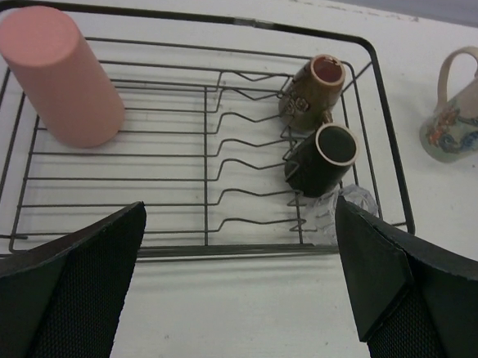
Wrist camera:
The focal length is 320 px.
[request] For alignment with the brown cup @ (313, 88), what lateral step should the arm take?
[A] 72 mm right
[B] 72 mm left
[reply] A
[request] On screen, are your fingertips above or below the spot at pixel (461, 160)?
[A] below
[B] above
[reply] A
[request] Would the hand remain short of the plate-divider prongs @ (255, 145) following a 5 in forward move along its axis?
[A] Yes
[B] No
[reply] A
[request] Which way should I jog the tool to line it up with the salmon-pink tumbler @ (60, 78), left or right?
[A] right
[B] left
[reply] B
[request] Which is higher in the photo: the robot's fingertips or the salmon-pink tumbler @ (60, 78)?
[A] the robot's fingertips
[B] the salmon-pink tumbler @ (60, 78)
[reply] B
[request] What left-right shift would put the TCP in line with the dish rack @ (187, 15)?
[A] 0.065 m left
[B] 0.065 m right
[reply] A
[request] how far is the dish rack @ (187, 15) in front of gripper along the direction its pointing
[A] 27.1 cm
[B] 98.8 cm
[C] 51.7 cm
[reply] A
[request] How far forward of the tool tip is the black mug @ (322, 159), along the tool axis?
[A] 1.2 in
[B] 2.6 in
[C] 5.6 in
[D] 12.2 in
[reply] C
